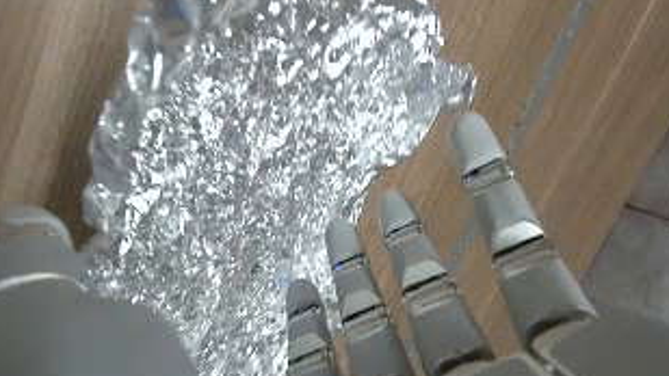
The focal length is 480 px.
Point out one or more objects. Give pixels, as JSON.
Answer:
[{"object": "foil", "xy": [273, 145]}]

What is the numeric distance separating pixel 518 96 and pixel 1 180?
1.275ft

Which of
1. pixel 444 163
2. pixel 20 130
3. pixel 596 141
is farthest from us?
pixel 596 141

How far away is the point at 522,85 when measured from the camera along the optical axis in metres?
0.44

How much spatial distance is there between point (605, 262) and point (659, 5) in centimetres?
27.2

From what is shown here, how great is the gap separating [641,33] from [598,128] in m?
0.09

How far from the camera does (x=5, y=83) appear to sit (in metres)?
0.23

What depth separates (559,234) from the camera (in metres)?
0.56

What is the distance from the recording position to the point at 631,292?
580mm

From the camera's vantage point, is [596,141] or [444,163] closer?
[444,163]

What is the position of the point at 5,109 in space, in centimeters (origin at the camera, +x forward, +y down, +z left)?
(23.0, -3.2, 15.3)

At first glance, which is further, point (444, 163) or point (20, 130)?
point (444, 163)

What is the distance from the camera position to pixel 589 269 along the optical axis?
62.8 centimetres

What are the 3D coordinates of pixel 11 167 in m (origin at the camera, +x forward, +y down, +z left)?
(0.238, -0.008, 0.158)

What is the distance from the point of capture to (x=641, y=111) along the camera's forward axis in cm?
56.4

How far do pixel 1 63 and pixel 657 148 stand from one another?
2.205 feet

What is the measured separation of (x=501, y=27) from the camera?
403mm

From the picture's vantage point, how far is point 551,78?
458 mm
